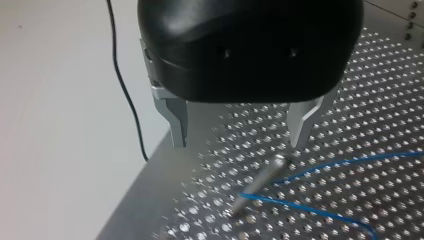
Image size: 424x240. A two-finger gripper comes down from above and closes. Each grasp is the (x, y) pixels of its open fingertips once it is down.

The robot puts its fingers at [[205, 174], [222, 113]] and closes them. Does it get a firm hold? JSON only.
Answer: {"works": false, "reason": "misses"}

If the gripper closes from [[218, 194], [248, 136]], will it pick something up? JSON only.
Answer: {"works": false, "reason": "misses"}

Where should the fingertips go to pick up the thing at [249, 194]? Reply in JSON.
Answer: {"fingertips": [[240, 161], [295, 191]]}

